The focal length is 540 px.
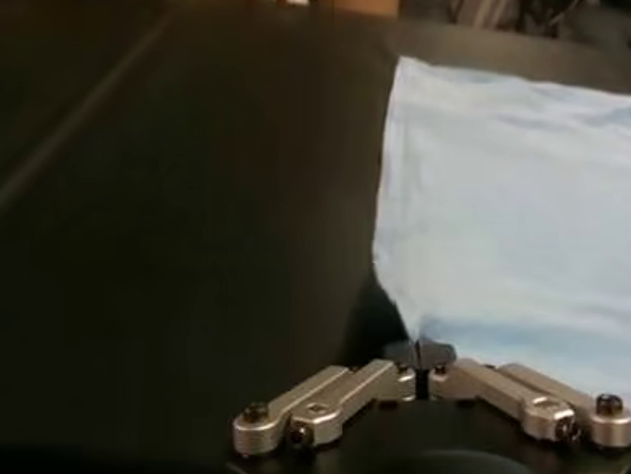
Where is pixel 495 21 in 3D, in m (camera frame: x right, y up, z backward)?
(0.873, 1.045, -2.459)

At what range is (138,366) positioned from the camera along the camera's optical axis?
29.4 cm

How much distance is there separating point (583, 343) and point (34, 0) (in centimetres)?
65.2

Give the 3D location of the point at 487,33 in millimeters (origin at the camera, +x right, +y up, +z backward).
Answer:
(216, 256, -639)

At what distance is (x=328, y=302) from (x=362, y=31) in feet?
1.34

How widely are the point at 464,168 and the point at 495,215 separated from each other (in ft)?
0.20

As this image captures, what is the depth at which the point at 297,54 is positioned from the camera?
1.857ft

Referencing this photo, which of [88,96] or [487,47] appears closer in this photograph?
[88,96]

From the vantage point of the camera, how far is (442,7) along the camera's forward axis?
305.6 centimetres

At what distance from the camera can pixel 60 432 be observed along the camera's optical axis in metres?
0.27

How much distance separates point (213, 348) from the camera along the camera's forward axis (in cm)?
30.1

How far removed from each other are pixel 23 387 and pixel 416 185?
277 mm

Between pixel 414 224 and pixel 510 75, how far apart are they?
11.41 inches

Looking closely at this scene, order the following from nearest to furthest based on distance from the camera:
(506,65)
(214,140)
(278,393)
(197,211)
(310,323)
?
(278,393), (310,323), (197,211), (214,140), (506,65)

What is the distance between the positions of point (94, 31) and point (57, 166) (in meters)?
0.23

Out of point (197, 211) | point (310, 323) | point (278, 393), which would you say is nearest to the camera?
point (278, 393)

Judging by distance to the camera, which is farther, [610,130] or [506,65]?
[506,65]

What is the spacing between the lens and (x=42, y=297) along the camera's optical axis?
1.068 ft

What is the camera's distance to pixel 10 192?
15.41 inches

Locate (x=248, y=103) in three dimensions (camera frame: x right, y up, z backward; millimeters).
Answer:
(-58, 120, -490)

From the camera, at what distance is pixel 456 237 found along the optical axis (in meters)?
0.37

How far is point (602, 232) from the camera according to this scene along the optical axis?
0.37 m
